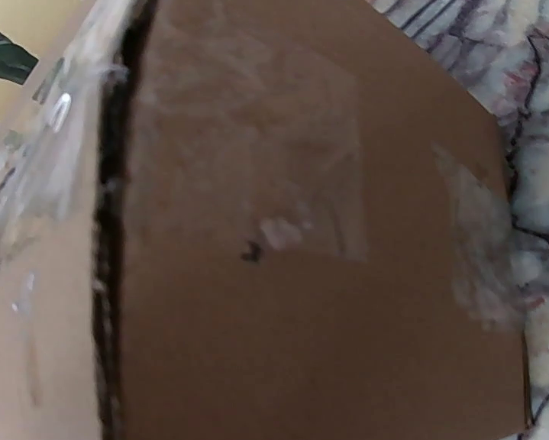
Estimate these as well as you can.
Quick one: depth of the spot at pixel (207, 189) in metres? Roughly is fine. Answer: 0.09m
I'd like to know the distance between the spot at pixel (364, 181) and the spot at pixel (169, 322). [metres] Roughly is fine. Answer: 0.06m
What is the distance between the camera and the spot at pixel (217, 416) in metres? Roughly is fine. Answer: 0.08m
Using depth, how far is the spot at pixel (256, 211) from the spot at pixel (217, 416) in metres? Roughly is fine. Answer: 0.04m
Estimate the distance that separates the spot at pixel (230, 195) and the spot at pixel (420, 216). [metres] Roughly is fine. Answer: 0.07m
